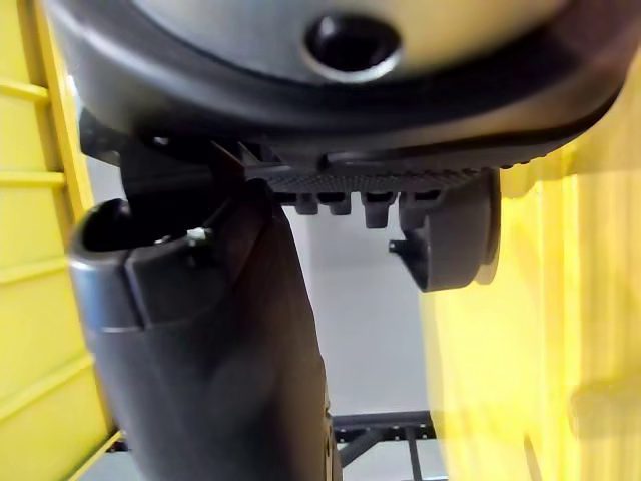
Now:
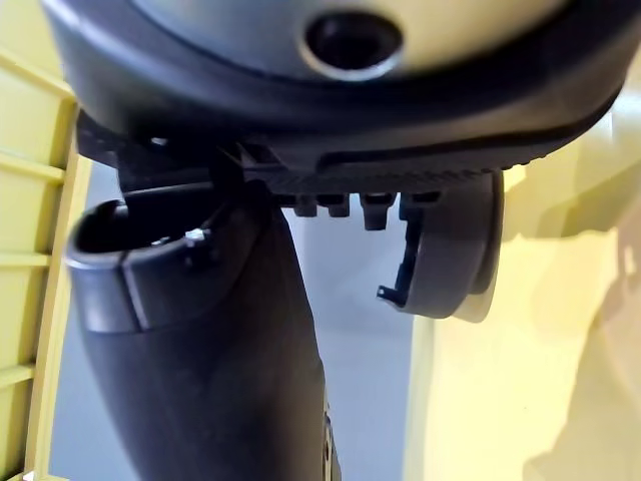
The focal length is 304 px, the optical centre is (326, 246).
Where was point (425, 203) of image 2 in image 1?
on the gripper
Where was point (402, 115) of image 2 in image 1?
on the gripper
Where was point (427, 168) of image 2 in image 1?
on the gripper
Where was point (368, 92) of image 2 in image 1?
on the gripper
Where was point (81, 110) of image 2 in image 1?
on the gripper
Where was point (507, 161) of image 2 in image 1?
on the gripper
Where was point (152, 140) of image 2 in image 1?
on the gripper
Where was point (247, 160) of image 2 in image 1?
on the gripper
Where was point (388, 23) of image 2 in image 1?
on the gripper
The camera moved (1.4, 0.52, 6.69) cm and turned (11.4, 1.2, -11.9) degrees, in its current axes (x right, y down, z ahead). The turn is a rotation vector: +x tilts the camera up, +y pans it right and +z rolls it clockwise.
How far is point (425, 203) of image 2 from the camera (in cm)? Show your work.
Match in image 1: it moves with the camera, so can't triangulate
Estimated depth: about 9.7 cm
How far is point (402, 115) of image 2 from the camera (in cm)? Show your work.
Match in image 1: it moves with the camera, so can't triangulate
Estimated depth: about 5.1 cm
